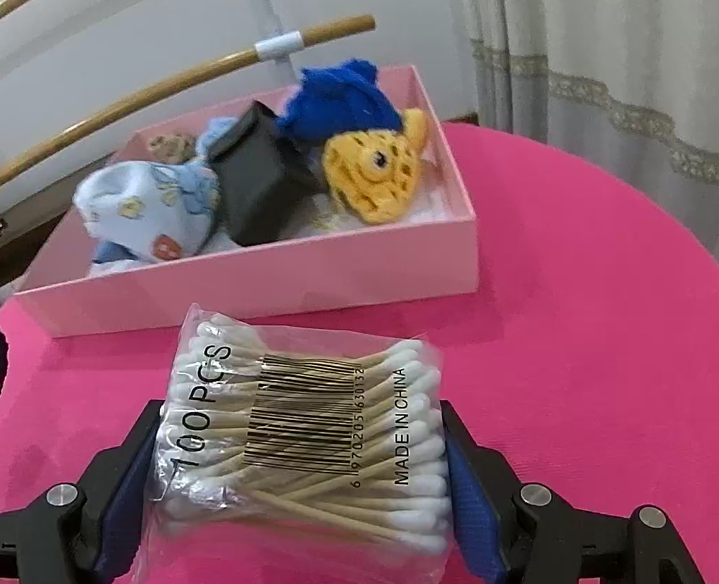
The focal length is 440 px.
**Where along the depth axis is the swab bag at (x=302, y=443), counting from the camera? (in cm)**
9 cm.

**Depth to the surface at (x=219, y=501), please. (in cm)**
8 cm.

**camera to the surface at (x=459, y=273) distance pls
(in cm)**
21 cm.

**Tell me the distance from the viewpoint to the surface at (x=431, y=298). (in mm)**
227 mm.

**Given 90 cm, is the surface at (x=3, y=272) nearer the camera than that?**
Nope.

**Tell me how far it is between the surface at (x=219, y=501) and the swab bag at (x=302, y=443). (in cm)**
2 cm.

